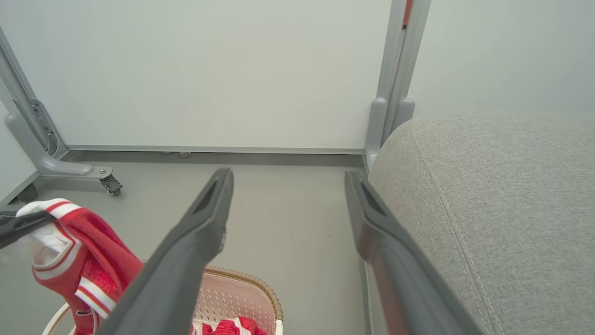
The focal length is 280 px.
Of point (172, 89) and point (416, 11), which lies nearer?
point (416, 11)

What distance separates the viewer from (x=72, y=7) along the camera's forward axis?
1.908 ft

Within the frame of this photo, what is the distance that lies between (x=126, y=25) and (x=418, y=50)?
0.68 meters

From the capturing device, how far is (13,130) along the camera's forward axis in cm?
62.8

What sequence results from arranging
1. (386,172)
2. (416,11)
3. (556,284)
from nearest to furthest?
(556,284) → (386,172) → (416,11)

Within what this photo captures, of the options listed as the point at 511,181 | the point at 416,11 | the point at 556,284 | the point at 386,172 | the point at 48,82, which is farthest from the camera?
the point at 48,82

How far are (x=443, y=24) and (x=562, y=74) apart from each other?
1.059ft

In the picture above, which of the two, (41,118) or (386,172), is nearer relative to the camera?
(386,172)

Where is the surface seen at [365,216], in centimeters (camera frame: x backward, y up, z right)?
(-8.8, -1.5, 2.1)

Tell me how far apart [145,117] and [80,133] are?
23.8 cm

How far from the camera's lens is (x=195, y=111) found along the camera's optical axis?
2.436ft

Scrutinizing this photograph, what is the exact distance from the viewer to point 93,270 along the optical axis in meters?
0.23

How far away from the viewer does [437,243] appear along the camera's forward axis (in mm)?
276

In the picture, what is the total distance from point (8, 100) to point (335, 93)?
2.669ft

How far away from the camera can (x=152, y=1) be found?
578 mm

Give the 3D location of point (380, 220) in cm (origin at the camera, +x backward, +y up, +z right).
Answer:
(-8.5, -1.6, 2.4)

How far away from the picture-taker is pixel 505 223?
25.6cm

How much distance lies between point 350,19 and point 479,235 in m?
0.52

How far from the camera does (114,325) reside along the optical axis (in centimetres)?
5.4

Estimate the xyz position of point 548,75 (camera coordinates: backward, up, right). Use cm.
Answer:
(-66.2, 21.4, 58.6)

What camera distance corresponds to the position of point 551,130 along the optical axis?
0.35 meters

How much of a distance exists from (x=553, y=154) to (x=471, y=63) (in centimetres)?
42.7
